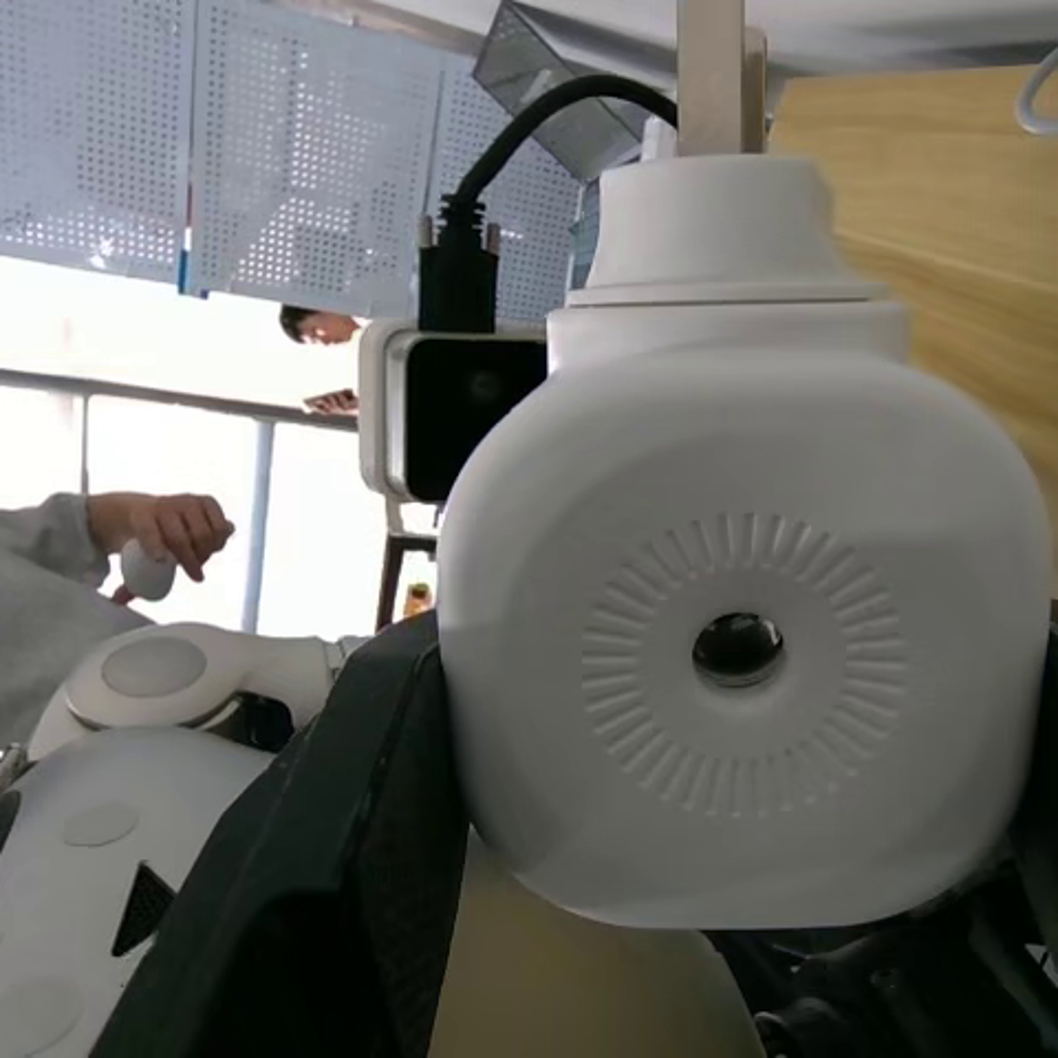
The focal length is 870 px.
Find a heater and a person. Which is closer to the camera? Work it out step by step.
Heater: pixel (739, 642), depth ≈ 8.2 cm
Person: pixel (82, 563), depth ≈ 95.5 cm
Compare the depths: 8.2 < 95.5
Answer: heater
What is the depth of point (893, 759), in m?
0.079
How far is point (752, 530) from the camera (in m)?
0.075
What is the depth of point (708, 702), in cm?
7.9
